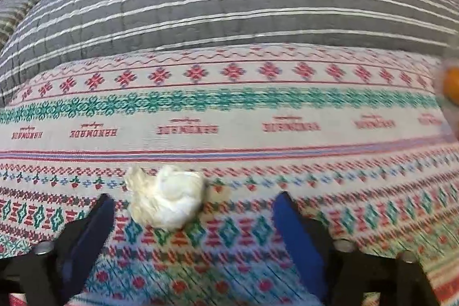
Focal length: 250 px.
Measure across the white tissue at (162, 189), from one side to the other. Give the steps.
Physical size ≈ 3.4 cm
Opposite edges: (156, 227), (167, 165)
Apparent size = √((167 − 156)² + (227 − 165)²) = 63 px
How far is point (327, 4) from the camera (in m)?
0.19
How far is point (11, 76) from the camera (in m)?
0.24
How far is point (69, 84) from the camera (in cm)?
19.7
